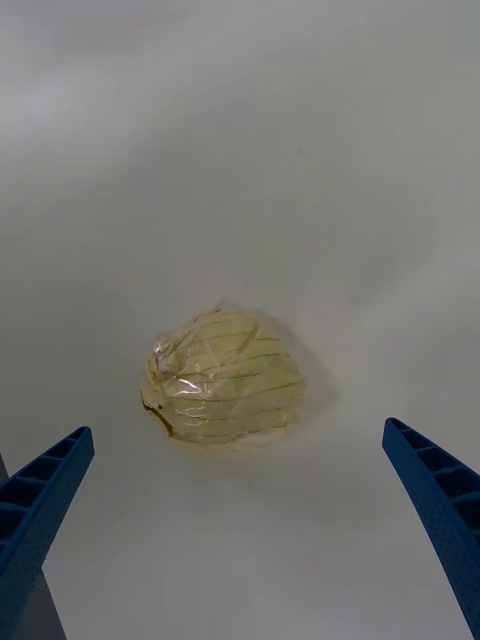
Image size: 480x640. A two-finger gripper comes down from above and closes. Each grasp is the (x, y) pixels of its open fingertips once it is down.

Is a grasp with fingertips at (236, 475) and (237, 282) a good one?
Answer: Yes

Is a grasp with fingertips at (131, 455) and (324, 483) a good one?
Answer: No

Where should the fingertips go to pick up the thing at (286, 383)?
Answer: [[218, 290], [238, 469]]

